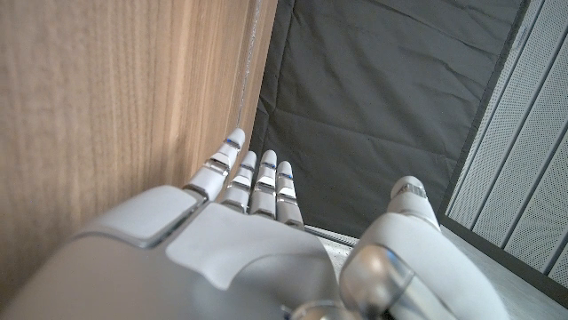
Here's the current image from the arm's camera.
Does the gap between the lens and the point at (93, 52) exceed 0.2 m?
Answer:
nope
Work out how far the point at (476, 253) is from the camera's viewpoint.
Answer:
1.333 m
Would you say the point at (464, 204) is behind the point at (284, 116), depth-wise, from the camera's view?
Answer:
yep
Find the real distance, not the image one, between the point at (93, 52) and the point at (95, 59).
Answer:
0.003 m
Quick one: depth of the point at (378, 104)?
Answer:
0.711 m
